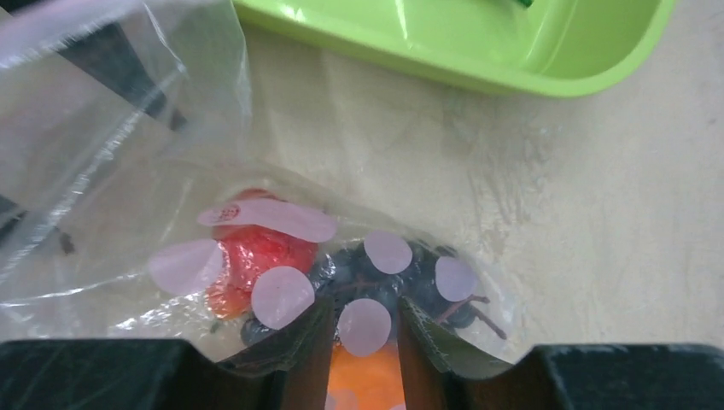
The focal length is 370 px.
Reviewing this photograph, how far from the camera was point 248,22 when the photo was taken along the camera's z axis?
8.95 inches

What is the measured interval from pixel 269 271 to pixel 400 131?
0.138m

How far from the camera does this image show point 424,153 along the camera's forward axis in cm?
25.2

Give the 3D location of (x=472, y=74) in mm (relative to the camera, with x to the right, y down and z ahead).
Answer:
(49, -63, 173)

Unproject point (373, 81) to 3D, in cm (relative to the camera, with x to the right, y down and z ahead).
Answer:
(0.3, -8.5, 24.6)

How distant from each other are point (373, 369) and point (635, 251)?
0.744ft

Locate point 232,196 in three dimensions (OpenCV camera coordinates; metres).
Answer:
(-0.086, -0.009, 0.234)

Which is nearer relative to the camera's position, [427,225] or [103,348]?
[103,348]

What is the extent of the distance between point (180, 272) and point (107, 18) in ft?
0.315

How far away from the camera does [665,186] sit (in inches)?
11.02

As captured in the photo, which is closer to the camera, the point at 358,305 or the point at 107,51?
the point at 107,51

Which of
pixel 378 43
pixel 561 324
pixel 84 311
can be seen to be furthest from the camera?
pixel 561 324

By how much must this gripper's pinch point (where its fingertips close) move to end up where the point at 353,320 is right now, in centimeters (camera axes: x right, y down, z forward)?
(-0.5, 1.7, 3.0)

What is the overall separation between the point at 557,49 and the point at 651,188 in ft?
0.420

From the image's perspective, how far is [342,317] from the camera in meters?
0.175

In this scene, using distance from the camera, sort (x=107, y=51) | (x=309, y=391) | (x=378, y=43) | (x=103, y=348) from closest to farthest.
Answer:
(x=103, y=348) < (x=309, y=391) < (x=107, y=51) < (x=378, y=43)

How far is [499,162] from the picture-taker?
0.260 meters

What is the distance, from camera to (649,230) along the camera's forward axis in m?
0.279

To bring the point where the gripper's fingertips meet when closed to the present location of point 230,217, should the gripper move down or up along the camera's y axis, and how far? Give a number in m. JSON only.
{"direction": "up", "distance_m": 0.033}

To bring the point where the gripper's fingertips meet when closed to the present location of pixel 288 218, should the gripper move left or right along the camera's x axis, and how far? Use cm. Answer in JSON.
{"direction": "left", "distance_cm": 3.5}

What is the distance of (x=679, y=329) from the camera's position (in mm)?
284

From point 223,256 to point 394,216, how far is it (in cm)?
12.3

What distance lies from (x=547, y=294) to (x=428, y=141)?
141mm

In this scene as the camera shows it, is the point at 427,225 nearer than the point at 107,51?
No

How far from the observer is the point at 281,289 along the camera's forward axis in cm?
15.4

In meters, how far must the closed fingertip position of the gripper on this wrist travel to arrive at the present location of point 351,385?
0.059

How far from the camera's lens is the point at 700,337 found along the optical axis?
28.7cm
